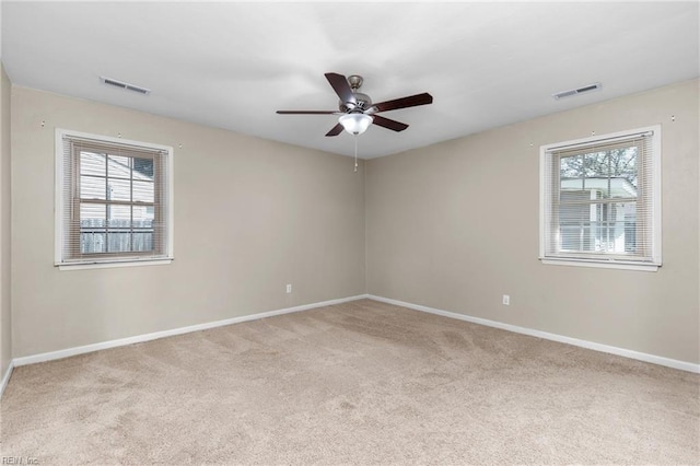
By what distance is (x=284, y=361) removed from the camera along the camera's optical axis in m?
3.20

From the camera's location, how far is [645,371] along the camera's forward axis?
297 cm

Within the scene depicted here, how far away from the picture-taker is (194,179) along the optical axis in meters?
4.15

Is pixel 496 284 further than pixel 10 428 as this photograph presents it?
Yes

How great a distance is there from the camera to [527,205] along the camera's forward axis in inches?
159

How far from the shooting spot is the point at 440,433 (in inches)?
81.4

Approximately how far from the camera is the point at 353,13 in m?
2.06

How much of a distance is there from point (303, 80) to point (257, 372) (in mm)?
2522

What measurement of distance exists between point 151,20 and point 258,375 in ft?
8.72

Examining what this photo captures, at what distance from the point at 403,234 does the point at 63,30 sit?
4.45 m

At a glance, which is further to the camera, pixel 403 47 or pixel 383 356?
pixel 383 356

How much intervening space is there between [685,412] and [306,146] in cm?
479

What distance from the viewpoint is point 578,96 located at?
3.31 metres

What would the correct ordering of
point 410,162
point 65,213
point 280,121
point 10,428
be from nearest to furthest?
point 10,428, point 65,213, point 280,121, point 410,162

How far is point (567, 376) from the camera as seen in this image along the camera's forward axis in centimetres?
288

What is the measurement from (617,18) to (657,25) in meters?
0.32

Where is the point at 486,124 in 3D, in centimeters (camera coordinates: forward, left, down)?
(415, -164, -131)

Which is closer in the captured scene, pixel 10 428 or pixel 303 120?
pixel 10 428

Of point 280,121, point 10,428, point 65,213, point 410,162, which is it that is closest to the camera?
point 10,428

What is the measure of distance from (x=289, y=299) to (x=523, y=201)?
338cm

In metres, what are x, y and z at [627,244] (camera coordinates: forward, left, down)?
(3.41, -2.73, 0.11)

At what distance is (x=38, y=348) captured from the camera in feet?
10.4

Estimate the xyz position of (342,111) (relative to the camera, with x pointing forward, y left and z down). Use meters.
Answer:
(2.76, 0.06, -0.97)
